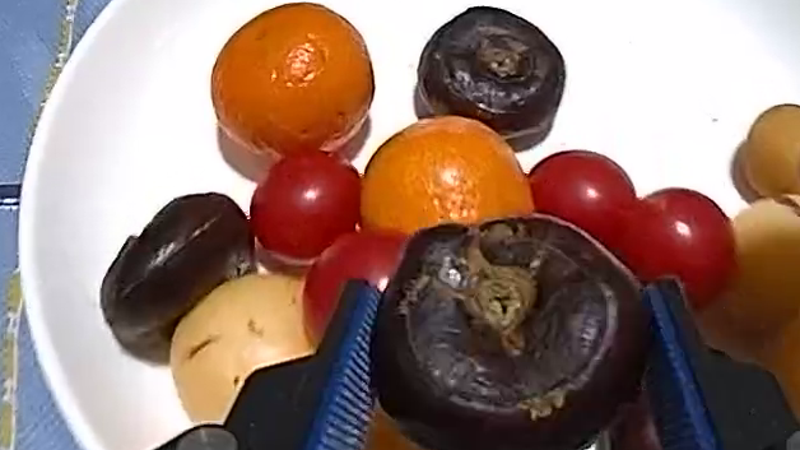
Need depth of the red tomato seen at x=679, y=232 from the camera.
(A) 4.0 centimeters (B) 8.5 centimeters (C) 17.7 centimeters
(C) 17.7 centimeters
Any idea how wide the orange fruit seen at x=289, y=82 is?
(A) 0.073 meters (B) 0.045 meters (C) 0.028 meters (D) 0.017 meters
(B) 0.045 meters
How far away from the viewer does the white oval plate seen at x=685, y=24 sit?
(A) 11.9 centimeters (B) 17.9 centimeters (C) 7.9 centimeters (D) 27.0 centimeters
(D) 27.0 centimeters
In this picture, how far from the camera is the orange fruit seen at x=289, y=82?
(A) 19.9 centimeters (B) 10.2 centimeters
(A) 19.9 centimeters
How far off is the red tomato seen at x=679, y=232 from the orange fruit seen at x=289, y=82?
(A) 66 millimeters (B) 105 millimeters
(B) 105 millimeters
